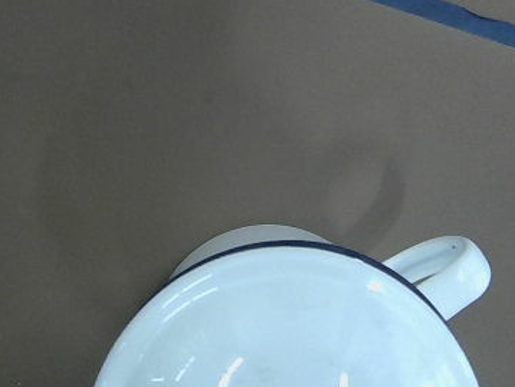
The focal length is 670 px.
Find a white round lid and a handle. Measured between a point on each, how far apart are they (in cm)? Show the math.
White round lid: pixel (271, 334), depth ≈ 17.3 cm
Handle: pixel (446, 266), depth ≈ 22.6 cm
Difference in the image plane ≈ 6.1 cm
Depth difference = 22.6 - 17.3 = 5.3 cm
Total distance = √(difference in the image plane² + depth difference²) = √(6.1² + 5.3²) = 8.1 cm
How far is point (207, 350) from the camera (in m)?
0.17
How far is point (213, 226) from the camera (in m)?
0.28
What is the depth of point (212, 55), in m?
0.28
